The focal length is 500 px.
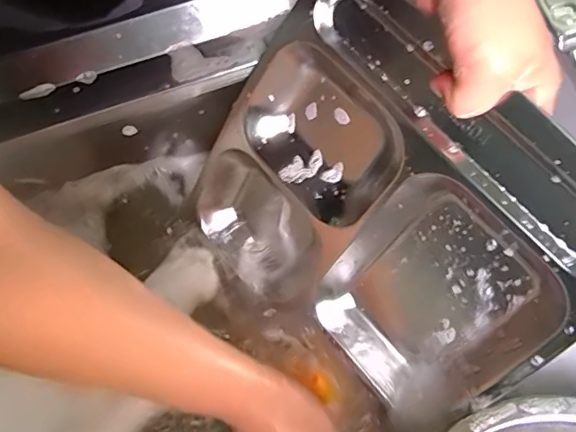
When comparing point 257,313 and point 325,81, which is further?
point 257,313

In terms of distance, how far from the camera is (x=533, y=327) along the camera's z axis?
0.946 feet

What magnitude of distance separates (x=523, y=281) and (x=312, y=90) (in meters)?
0.18

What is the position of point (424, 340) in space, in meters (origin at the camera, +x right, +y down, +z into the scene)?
(0.099, 0.089, 0.364)

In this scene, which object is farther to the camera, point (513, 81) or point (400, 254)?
point (400, 254)

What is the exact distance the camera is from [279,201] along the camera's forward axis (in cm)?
40.9

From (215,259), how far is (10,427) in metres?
0.18

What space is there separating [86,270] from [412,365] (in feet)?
0.76

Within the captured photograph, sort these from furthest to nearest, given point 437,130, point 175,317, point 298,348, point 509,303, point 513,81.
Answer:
point 298,348 → point 175,317 → point 509,303 → point 437,130 → point 513,81

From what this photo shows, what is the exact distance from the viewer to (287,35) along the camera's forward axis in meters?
0.32

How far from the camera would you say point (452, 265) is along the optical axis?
1.073 feet

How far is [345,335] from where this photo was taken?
38.9cm

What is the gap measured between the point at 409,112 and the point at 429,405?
0.20 meters

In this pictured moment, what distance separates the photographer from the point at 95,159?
1.501 feet

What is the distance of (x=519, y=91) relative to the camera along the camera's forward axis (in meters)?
0.24

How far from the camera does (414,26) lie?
0.856 ft

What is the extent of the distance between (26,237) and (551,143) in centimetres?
28.1

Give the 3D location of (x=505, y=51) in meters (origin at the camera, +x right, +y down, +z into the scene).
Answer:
(0.104, -0.078, 0.226)

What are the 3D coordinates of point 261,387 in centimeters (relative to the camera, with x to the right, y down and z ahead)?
(-1.7, 11.7, 35.9)

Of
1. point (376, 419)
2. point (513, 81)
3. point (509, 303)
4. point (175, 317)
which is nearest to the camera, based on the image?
point (513, 81)

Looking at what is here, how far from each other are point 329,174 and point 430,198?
8.1 centimetres

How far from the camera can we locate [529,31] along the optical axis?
22.8 cm

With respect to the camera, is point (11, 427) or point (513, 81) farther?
point (11, 427)
